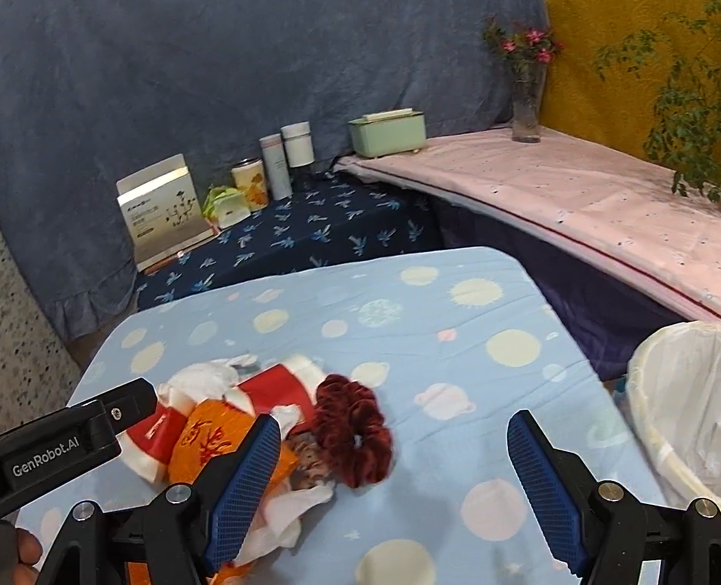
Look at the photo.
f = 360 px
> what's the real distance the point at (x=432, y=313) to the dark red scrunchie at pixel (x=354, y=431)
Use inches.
7.3 inches
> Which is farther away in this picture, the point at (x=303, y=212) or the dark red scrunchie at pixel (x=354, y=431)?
the point at (x=303, y=212)
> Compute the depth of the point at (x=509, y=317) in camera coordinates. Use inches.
14.7 inches
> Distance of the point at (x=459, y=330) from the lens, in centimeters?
37.2 centimeters
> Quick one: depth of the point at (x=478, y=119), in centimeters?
116.4 centimeters
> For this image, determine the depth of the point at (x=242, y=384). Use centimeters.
30.7 centimeters
